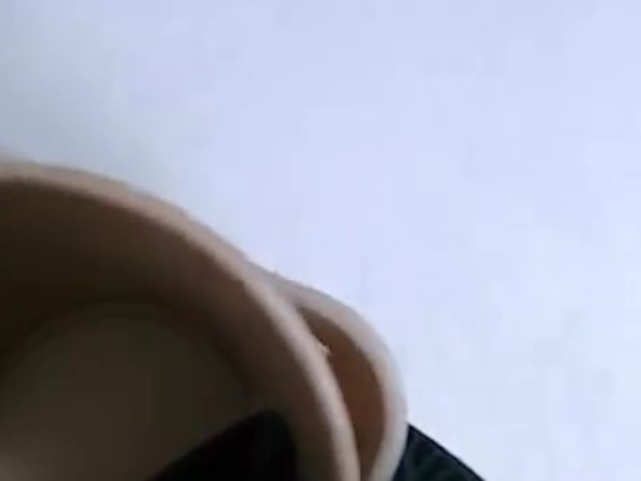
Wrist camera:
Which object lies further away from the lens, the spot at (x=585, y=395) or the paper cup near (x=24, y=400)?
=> The spot at (x=585, y=395).
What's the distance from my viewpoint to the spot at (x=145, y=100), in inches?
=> The camera is 10.9 inches from the spot at (x=145, y=100).
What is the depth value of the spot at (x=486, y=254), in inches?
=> The camera is 10.7 inches from the spot at (x=486, y=254).
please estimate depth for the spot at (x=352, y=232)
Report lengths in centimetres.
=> Approximately 27.1 centimetres.
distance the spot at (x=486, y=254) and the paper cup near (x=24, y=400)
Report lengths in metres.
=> It's about 0.155 metres.
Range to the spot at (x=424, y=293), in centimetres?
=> Around 26.7 centimetres.
